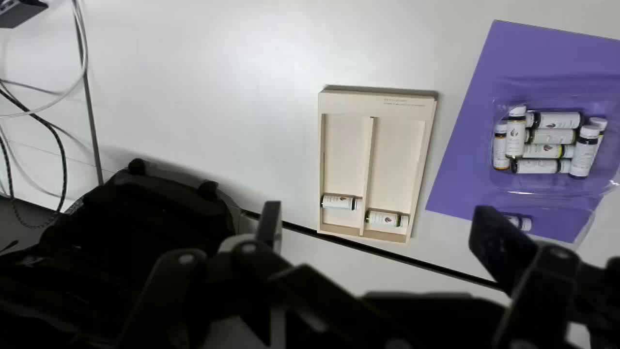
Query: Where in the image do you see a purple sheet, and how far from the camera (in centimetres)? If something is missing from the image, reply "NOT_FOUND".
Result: x=470, y=150, 59.4 centimetres
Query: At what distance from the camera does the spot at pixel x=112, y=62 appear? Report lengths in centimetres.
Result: Approximately 66.7 centimetres
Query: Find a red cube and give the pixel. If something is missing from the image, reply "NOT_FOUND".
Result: NOT_FOUND
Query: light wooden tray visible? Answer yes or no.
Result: Yes
